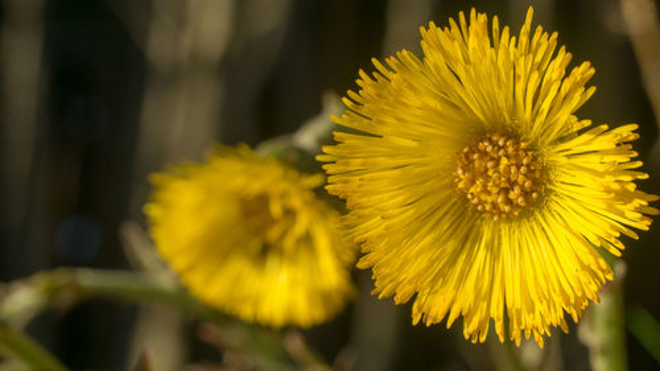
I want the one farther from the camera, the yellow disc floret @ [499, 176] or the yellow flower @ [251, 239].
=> yellow flower
